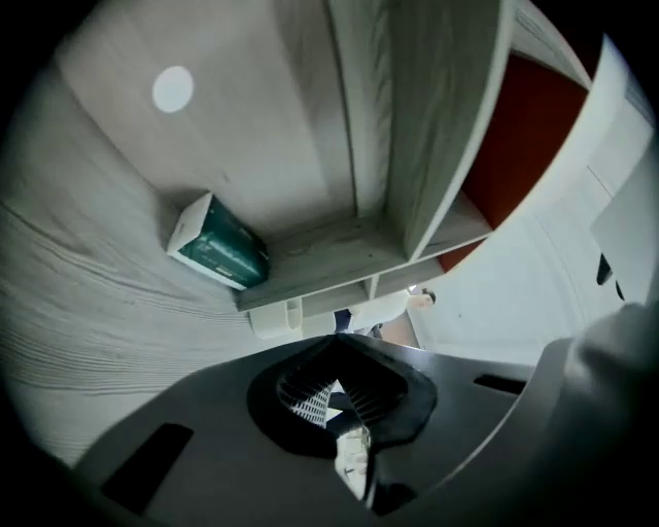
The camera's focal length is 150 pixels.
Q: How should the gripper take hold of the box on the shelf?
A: Line the jaws up with two opposite sides of the box and close them gently so the packaging isn't crushed.
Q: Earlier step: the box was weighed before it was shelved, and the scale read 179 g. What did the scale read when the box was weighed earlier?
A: 179 g
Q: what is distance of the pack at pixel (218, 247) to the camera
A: 0.182 m
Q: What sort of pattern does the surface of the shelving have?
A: Pale wood grain
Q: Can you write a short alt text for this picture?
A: Wrist-camera view of a dark green and white box on a pale wooden shelf, with a dark gripper in the foreground.
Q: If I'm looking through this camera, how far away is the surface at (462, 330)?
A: 2.443 m
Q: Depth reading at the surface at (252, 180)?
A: 0.186 m
